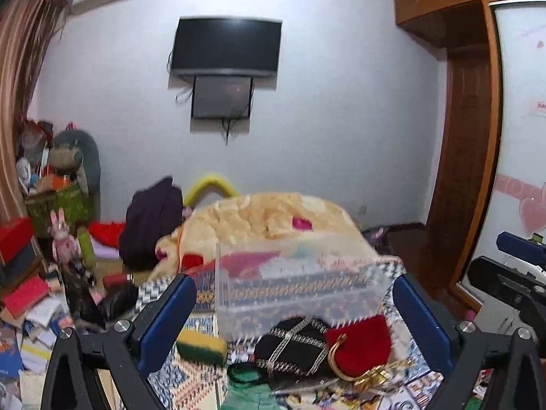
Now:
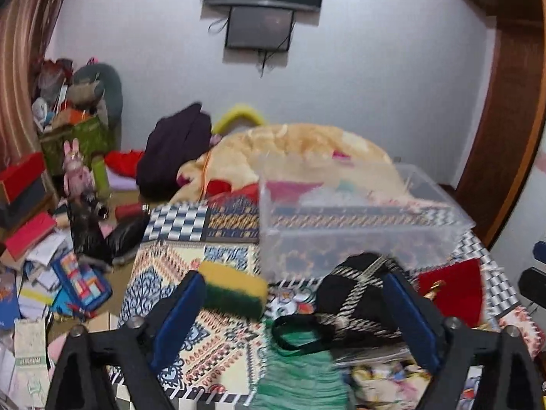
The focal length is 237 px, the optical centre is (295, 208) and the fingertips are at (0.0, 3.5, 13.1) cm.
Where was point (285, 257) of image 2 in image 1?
[240, 322]
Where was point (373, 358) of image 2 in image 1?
[299, 389]
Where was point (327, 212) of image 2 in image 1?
[274, 283]
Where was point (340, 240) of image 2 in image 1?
[282, 307]
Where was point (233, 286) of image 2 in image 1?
[202, 344]
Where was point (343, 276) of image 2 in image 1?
[274, 335]
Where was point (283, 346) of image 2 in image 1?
[236, 381]
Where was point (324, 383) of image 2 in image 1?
[264, 405]
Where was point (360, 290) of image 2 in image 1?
[284, 344]
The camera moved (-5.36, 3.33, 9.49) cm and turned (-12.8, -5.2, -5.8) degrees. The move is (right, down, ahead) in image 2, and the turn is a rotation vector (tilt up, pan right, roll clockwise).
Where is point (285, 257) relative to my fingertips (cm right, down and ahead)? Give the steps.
Same point in image 1: (240, 322)
Lens distortion: too large to triangulate
Depth: about 21.2 cm
Right of the camera = (x - centre x) * depth / focal length = (285 - 295) * 21.2 / 237 = -0.9 cm
Down from the camera = (y - centre y) * depth / focal length = (257 - 208) * 21.2 / 237 = 4.4 cm
Offset = (right, down, depth) - fingertips = (-0.9, 4.4, 21.2) - (0.0, 3.5, 13.1) = (-0.9, 0.9, 8.1) cm
If I closed now, would that point be between the fingertips? no
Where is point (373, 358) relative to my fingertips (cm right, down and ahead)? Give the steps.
Same point in image 1: (299, 389)
Lens distortion: too large to triangulate
Depth: about 15.0 cm
Right of the camera: about 6.1 cm
Down from the camera: about 11.7 cm
Offset = (right, down, depth) - fingertips = (6.1, 11.7, 15.0) - (0.0, 3.5, 13.1) = (6.1, 8.2, 1.9) cm
If I closed now, would that point be between the fingertips? no
